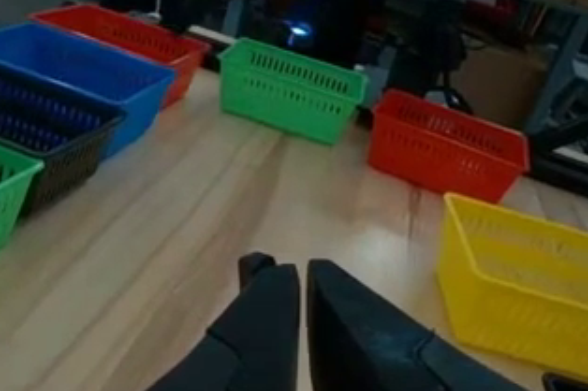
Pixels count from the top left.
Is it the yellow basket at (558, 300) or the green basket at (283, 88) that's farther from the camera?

The green basket is the farther one.

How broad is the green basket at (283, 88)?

I'd say 14.7 centimeters.

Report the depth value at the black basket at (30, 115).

It's about 46.5 centimeters away.

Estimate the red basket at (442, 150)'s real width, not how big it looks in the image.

I'd estimate 14.8 centimeters.

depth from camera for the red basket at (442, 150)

Around 59.8 centimeters.

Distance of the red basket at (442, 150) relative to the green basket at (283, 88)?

approx 17.4 centimeters

